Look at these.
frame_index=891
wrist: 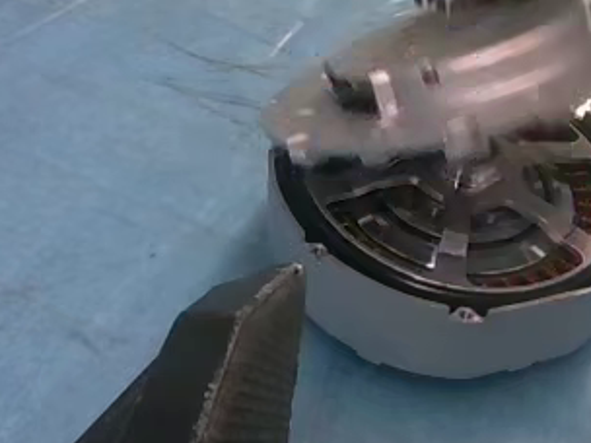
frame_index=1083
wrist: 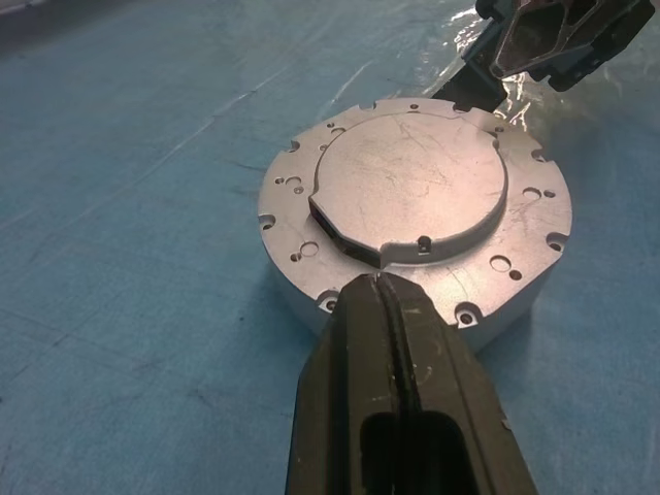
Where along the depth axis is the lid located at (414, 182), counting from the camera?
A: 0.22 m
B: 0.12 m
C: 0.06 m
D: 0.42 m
B
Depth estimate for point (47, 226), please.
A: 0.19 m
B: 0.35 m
A
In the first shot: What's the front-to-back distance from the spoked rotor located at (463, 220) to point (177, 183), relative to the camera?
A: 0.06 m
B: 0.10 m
A
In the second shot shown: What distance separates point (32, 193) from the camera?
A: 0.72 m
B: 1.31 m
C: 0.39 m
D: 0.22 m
D
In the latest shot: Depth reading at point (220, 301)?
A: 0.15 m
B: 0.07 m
A
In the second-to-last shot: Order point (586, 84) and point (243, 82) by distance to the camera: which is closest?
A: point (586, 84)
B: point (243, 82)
A
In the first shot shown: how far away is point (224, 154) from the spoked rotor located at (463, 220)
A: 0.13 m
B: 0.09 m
B
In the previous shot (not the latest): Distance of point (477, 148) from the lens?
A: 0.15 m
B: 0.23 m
A
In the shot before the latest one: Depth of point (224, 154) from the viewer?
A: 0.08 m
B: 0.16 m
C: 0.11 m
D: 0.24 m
D
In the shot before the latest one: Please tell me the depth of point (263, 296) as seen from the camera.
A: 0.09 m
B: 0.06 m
A
